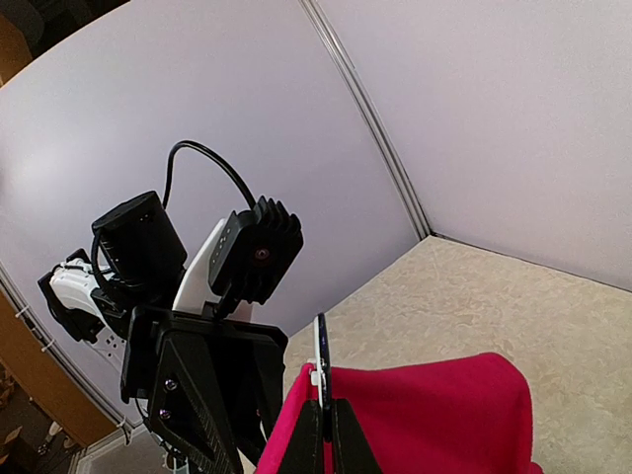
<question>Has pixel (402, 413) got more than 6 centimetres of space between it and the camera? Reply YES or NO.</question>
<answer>YES.</answer>
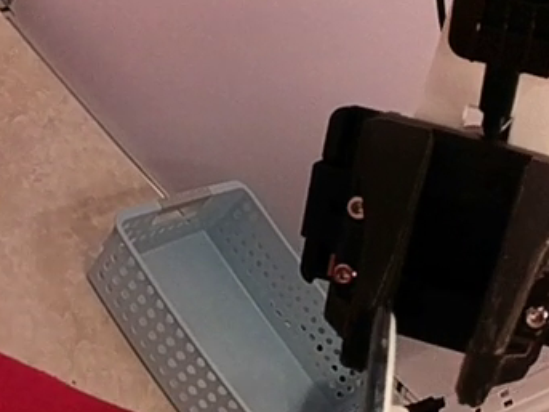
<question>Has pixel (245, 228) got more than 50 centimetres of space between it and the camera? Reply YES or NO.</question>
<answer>YES.</answer>
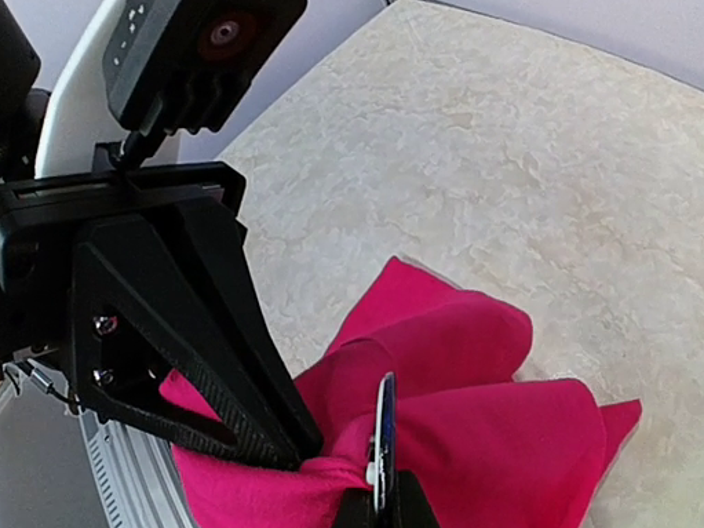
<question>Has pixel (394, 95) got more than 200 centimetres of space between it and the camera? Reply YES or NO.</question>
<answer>NO.</answer>
